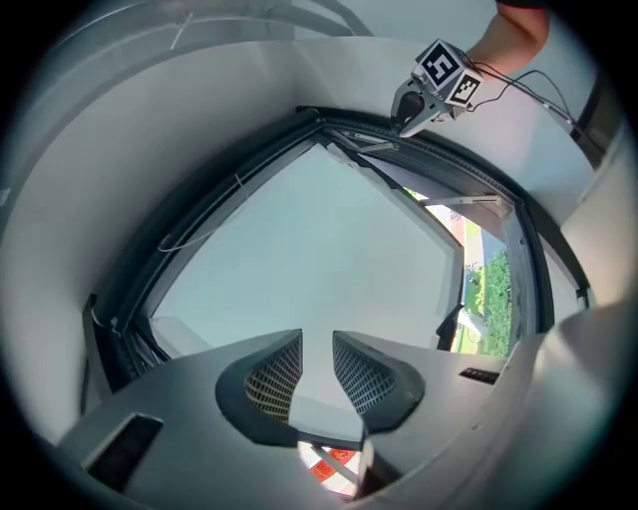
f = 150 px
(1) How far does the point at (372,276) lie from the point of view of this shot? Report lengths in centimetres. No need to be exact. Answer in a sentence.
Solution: From the lens, the point at (372,276) is about 39 cm away.
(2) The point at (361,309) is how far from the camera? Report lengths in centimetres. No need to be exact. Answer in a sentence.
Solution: Measured from the camera, the point at (361,309) is 36 cm away.
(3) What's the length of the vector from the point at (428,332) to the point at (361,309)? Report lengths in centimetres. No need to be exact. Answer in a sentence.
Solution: The point at (428,332) and the point at (361,309) sit about 26 cm from each other.
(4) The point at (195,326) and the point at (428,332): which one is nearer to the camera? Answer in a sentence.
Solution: Between the point at (195,326) and the point at (428,332), the one closer to the camera is the point at (195,326).
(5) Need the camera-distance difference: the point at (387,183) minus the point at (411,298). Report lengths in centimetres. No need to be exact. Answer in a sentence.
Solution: Relative to the camera, the point at (387,183) is deeper than the point at (411,298) by 9 cm.
